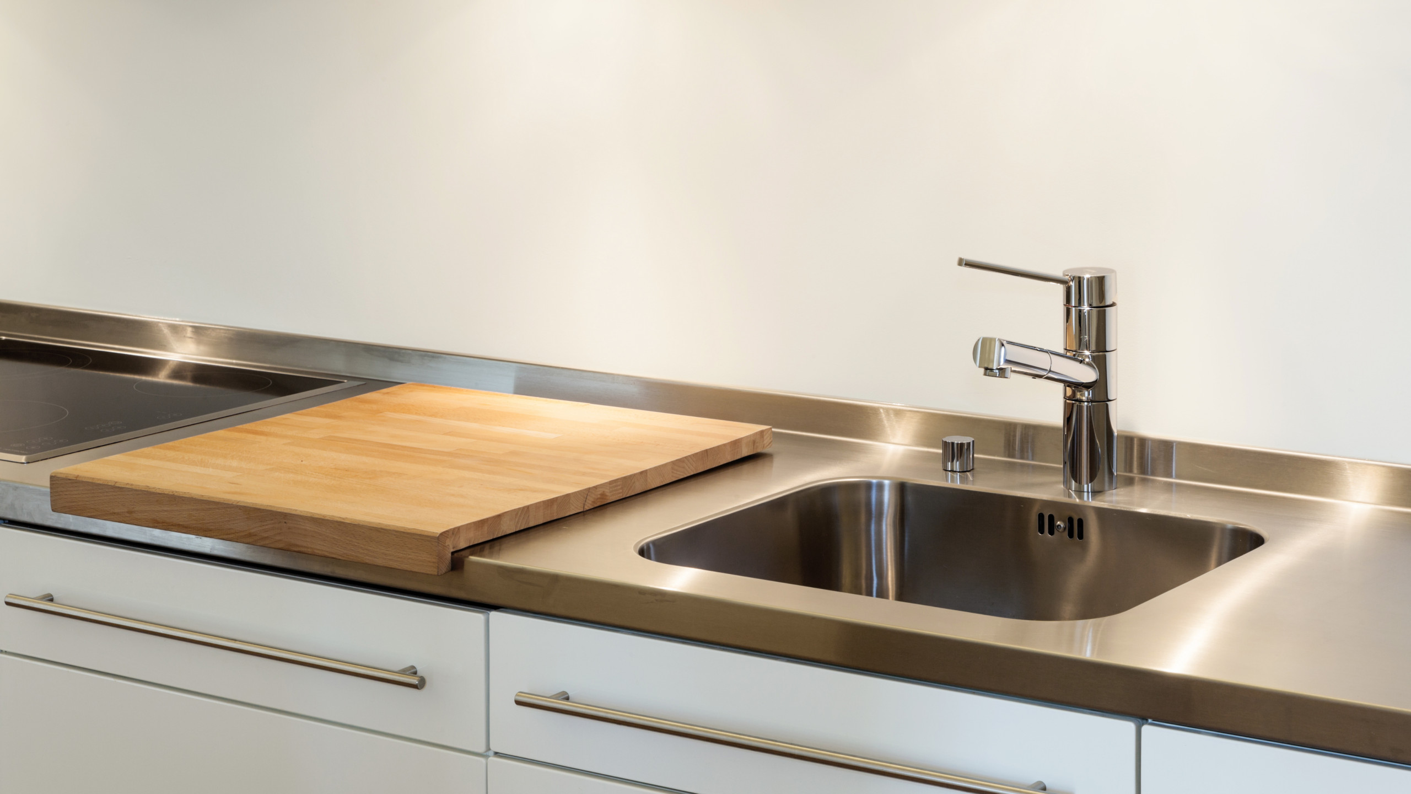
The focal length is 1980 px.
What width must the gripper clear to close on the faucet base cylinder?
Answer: Roughly 0.05 m.
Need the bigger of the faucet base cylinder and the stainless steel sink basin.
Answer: The stainless steel sink basin.
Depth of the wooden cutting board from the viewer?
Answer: Roughly 1.75 m.
